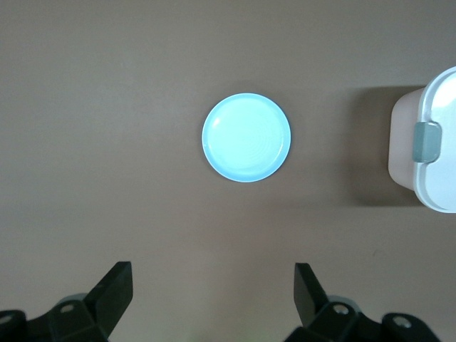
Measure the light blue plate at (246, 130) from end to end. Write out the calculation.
Physical size ≈ 18.6 cm
Opposite edges: (246, 93), (246, 182)
Apparent size = 182 - 93 = 89 px
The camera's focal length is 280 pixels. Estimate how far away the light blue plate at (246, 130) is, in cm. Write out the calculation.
Distance from the camera = focal length * physical size / apparent size = 280 * 18.6 / 89 = 58.5 cm
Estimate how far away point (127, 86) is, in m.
0.588
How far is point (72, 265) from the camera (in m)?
0.653
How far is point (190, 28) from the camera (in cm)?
56.8
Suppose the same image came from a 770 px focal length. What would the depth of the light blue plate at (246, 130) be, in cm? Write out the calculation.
Distance from the camera = focal length * physical size / apparent size = 770 * 18.6 / 89 = 160.9 cm
